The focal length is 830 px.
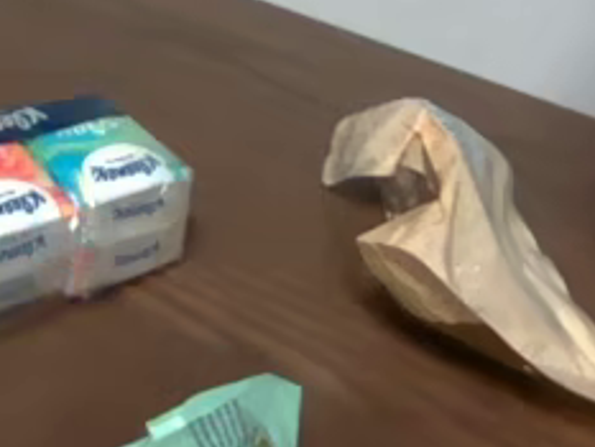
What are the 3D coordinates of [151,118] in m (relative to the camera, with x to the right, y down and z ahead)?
(-0.083, -0.060, 0.475)

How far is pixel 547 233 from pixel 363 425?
194 millimetres

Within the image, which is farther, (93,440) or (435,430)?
(435,430)

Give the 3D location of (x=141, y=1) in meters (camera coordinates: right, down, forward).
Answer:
(-0.114, -0.163, 0.601)

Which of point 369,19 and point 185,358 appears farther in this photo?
point 369,19

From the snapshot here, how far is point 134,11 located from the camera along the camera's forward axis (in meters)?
0.582

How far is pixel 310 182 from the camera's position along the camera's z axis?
456 mm

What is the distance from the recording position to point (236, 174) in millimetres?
448

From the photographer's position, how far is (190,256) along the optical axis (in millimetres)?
386

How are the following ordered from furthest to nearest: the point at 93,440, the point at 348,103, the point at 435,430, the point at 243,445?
the point at 348,103 > the point at 435,430 > the point at 93,440 > the point at 243,445

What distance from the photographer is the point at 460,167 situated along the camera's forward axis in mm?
381

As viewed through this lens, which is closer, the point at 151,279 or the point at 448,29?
the point at 151,279

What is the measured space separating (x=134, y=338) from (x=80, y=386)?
32mm

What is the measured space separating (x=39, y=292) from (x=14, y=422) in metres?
0.051

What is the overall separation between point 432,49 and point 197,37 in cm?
17.9

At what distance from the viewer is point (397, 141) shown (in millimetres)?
408

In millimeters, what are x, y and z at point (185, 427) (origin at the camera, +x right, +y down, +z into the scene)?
(-34, 62, 261)

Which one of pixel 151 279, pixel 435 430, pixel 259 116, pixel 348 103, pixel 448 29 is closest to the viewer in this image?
pixel 435 430

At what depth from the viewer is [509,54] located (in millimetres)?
602

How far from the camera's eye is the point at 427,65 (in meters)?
0.616

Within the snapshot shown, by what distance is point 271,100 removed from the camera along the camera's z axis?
1.711 feet

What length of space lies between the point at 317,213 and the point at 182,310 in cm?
10.6

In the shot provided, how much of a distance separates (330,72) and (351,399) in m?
0.289
